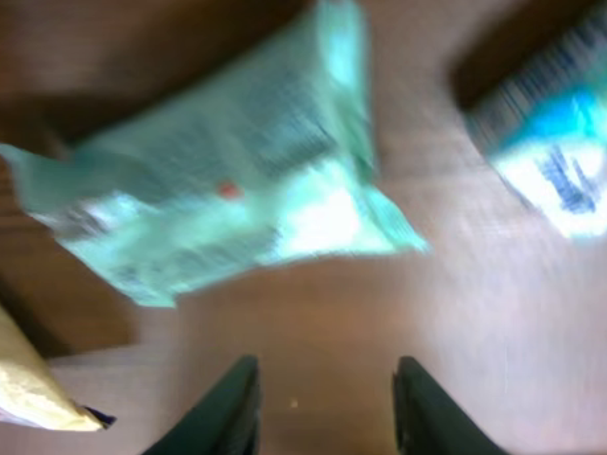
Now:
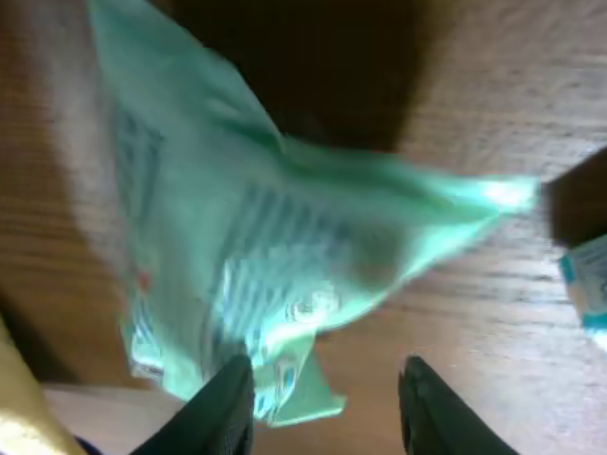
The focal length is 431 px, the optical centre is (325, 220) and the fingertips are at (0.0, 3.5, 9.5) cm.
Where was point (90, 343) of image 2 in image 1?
[76, 304]
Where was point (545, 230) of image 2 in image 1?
[448, 100]
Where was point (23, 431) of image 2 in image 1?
[31, 386]
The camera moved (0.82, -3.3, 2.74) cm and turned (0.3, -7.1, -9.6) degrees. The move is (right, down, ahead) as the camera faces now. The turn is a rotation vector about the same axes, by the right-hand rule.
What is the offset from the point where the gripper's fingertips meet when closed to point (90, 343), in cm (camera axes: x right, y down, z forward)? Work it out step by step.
Match in image 1: (76, 304)
Lens distortion: small
Without the rotation = (76, 304) rotated by (-0.3, 7.1, 9.6) degrees = (133, 265)
Disparity in y = 265 - 343 = -78 px
Pixels from centre = 265 - 220 = 45 px
Depth = (focal length * move down - pixels from centre * move ahead) / disparity = (431 * (-3.3) - 45 * 2.74) / (-78) = (-1422.3 - 123.3) / (-78) = -1545.6 / (-78) = 19.8 cm
Right of the camera: about -11.0 cm
Down from the camera: about 5.7 cm
From the fingertips = (right, down, depth) - fingertips = (-11.0, 5.7, 19.8) - (0.0, 3.5, 9.5) = (-11.0, 2.2, 10.3) cm
Between the fingers? no
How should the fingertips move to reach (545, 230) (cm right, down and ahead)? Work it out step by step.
Match in image 1: (448, 100)
Lens distortion: small
Without the rotation = (448, 100) rotated by (-0.3, 7.1, 9.6) degrees = (527, 125)
Disparity in y = 125 - 230 = -105 px
Pixels from centre = 125 - 220 = -95 px
Depth = (focal length * move down - pixels from centre * move ahead) / disparity = (431 * (-3.3) - (-95) * 2.74) / (-105) = (-1422.3 - (-260.3)) / (-105) = -1162 / (-105) = 11.1 cm
Right of the camera = (x - centre x) * depth / focal length = (545 - 325) * 11.1 / 431 = 5.7 cm
Down from the camera = (y - centre y) * depth / focal length = (230 - 220) * 11.1 / 431 = 0.3 cm
From the fingertips = (right, down, depth) - fingertips = (5.7, 0.3, 11.1) - (0.0, 3.5, 9.5) = (5.7, -3.2, 1.6) cm
Between the fingers? no
